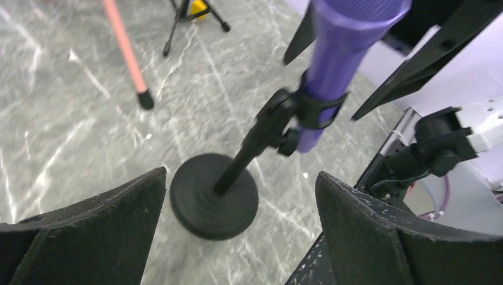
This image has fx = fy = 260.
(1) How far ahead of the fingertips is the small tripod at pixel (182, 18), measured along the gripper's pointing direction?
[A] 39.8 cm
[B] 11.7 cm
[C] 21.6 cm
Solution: A
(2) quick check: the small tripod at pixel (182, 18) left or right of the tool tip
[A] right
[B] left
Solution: B
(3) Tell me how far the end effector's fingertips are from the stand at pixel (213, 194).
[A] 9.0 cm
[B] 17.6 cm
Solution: B
